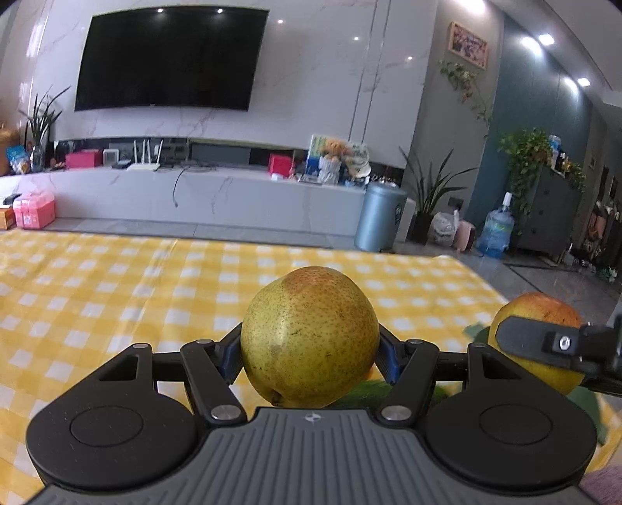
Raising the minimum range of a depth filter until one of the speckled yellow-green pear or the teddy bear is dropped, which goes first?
The speckled yellow-green pear.
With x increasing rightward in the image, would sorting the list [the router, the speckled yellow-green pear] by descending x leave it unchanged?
No.
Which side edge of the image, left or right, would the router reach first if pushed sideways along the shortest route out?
Left.
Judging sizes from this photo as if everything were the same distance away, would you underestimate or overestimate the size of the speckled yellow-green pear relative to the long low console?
Overestimate.
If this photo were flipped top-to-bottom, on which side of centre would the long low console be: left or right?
Left.
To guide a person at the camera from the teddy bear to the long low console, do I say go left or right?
Left.
